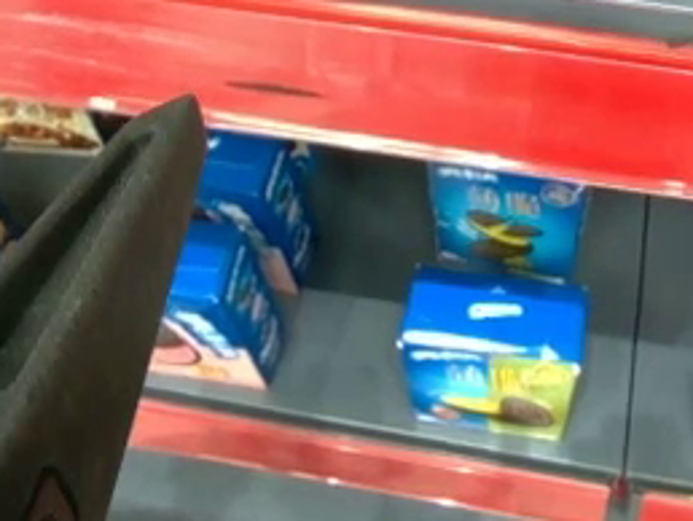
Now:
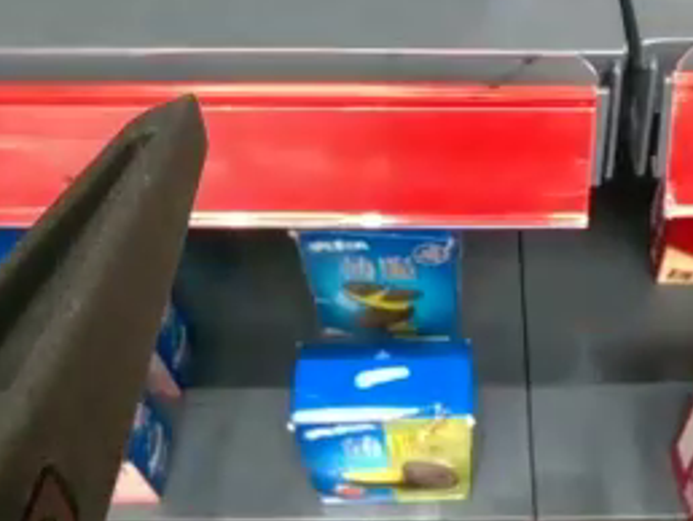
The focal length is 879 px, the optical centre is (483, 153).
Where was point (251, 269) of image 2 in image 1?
[378, 182]
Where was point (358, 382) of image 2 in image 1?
[471, 313]
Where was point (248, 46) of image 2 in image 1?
out of view
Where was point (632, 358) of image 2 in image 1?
out of view
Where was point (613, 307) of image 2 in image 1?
out of view
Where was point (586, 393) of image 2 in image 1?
out of view
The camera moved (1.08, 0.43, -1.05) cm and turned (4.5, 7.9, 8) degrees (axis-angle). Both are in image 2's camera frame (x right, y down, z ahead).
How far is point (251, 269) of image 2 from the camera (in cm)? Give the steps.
In image 1: (378, 182)
Lens distortion: small
Corrected for the turn = (378, 182) rotated by (-4.5, -7.9, -8) degrees = (262, 276)
Parallax in x = 262 - 251 = 11 px
Pixels from centre = 262 - 483 = -221 px
Depth = (focal length * move right - pixels from centre * move ahead) / parallax = (879 * 1.08 - (-221) * (-1.05)) / 11 = (949.32 - 232.05) / 11 = 717.27 / 11 = 65.2 cm
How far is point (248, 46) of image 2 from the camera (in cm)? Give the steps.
In image 1: out of view, so can't triangulate
Estimated depth ~ 22.7 cm
